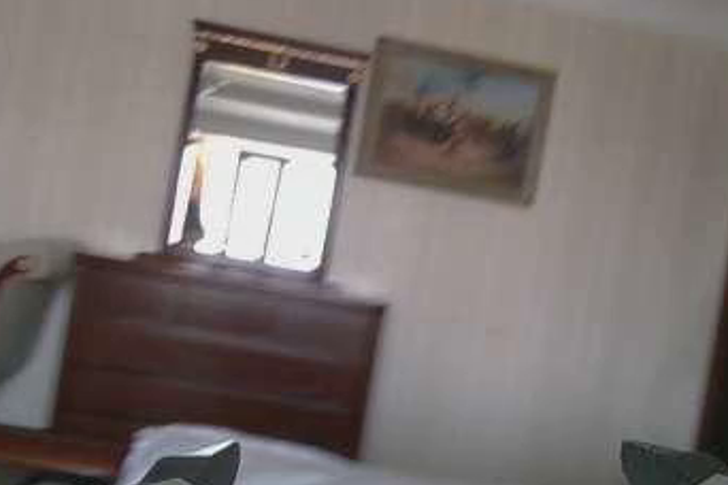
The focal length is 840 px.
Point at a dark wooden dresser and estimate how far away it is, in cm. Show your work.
Location: (177, 339)
Endpoints: (69, 338), (368, 384)
Apparent span = √((368 − 69)² + (384 − 338)²) = 303 px
Physical span ≈ 108.9 cm
Distance from the camera = focal length × physical span / apparent span = 840 × 108.9 / 303 = 301.9 cm
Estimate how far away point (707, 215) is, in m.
3.759
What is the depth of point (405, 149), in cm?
358.1
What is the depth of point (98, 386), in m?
3.012
